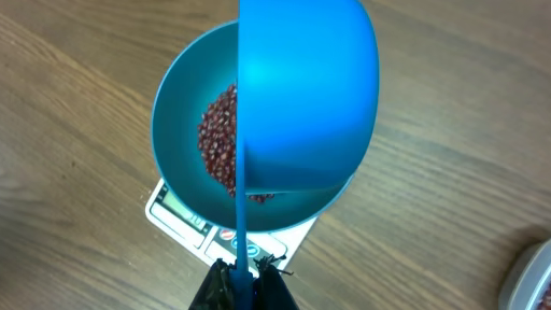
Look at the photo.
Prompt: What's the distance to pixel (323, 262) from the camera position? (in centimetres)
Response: Around 34.5 centimetres.

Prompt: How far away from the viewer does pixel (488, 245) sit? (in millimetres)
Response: Somewhere near 329 millimetres.

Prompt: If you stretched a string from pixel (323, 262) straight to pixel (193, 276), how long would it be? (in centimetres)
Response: 13.5 centimetres

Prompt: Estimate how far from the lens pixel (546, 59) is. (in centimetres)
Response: That's 34.1 centimetres.

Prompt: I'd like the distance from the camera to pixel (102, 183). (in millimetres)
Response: Maybe 384 millimetres.

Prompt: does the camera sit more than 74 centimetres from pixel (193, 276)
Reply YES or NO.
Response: NO

